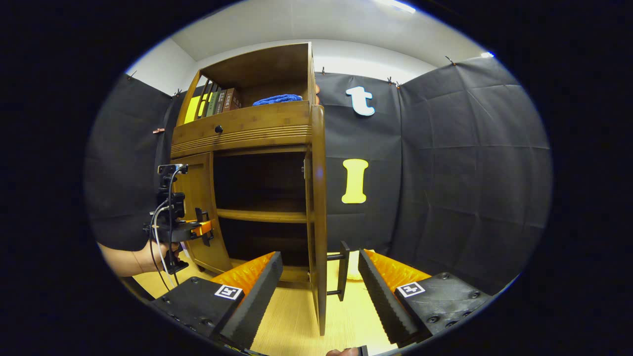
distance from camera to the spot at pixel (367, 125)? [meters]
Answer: 0.968 meters
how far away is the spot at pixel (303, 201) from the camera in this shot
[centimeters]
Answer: 71.4 centimeters
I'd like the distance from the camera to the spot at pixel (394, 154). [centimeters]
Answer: 99.7 centimeters
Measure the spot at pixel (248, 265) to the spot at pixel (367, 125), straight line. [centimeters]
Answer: 107.7 centimeters
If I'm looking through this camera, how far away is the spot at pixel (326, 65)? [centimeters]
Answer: 94.0 centimeters
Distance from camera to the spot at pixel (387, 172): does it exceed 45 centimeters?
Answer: yes
